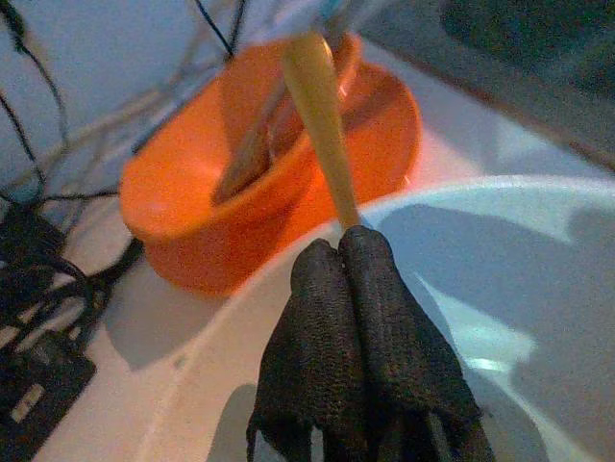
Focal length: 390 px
Can you tell how far the handle at [316, 107] is from the camera in centimetres? Just the number.
Answer: 10.0
Depth estimate for the surface at [7, 234], please. (in centimetres) Just the number.
Answer: 39.8
depth from camera for the surface at [324, 252]
(in centimetres) Just the number.
Answer: 8.5
I want to know how far the surface at [46, 346] is from the camera. (in centimetres) Just the number.
Answer: 28.8
Depth estimate for the surface at [122, 295], please. (in centimetres) Just the number.
Answer: 33.3
how far away is the surface at [116, 298] from the camera in this shot
(in centimetres) Just the number.
Answer: 33.5
The surface at [317, 99] is less than 20 cm from camera, true? Reply YES or NO.
Answer: YES
